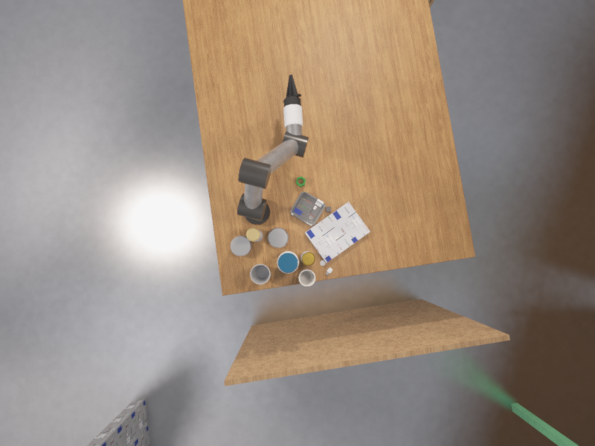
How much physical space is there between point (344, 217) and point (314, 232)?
5.53 inches

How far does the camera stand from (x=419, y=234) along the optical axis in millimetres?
1433

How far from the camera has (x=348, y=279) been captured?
2.171 meters

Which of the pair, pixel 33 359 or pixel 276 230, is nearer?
pixel 276 230

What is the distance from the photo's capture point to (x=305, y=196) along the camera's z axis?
1432mm

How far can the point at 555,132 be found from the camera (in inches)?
89.09

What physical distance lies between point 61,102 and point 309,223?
196.5cm

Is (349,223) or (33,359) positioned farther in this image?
(33,359)

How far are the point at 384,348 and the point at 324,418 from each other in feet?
3.476

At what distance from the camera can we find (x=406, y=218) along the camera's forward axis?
1436mm

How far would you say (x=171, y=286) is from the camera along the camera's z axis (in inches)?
84.55

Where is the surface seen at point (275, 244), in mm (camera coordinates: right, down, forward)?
(-90, 90, 1384)

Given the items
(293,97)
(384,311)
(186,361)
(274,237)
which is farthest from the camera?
(186,361)

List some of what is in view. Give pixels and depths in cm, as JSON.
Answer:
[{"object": "can", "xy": [241, 246], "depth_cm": 138.1}, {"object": "cup", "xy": [259, 273], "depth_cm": 140.5}, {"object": "book", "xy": [337, 232], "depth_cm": 140.8}, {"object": "jar", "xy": [288, 262], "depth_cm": 127.7}]

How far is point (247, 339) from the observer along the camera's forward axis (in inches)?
71.52

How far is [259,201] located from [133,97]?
63.19 inches

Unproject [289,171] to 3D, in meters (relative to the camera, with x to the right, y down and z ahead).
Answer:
(-0.034, -0.222, 1.441)

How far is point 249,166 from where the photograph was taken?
3.475 ft
